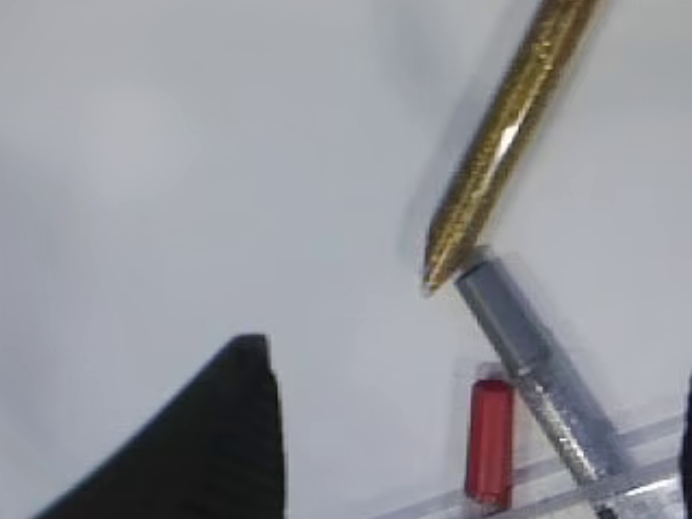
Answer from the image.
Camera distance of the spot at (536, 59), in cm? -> 28.2 cm
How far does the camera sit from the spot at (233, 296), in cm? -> 33.6 cm
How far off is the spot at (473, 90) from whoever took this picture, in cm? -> 30.0 cm
